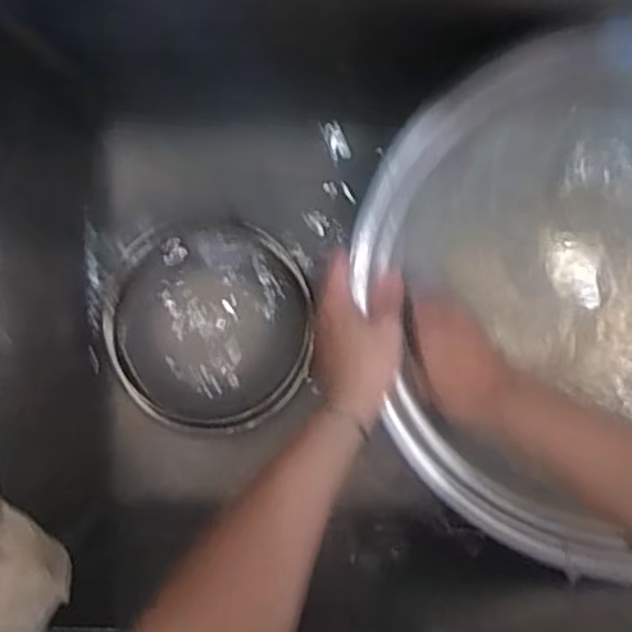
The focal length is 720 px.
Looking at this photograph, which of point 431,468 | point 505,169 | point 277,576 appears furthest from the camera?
point 505,169

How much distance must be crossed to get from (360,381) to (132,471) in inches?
10.46

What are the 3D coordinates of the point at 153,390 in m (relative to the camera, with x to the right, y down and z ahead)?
(-0.162, 0.073, 0.705)

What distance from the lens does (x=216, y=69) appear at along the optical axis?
73.0 centimetres

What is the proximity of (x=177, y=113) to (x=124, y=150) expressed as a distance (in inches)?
2.72

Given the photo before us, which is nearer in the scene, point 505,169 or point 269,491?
point 269,491

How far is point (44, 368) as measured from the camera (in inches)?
26.64

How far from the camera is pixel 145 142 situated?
28.20 inches

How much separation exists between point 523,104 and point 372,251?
204 mm

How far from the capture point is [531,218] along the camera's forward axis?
2.378ft

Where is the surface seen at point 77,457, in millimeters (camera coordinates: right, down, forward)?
(-235, 139, 695)

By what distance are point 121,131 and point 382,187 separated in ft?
0.910

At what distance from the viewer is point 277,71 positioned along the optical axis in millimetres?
756

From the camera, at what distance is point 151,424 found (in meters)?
0.707

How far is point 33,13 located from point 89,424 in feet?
1.274

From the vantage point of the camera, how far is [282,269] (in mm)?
699

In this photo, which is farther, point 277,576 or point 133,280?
point 133,280

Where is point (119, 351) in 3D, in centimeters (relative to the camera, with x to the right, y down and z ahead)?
(-19.6, 3.6, 70.2)

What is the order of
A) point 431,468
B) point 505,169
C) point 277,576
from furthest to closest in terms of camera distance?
point 505,169 > point 431,468 > point 277,576

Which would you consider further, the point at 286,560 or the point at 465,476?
the point at 465,476

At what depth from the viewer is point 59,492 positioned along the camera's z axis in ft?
2.245

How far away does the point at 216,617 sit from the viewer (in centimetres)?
47.0

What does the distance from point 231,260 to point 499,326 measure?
26.7 cm
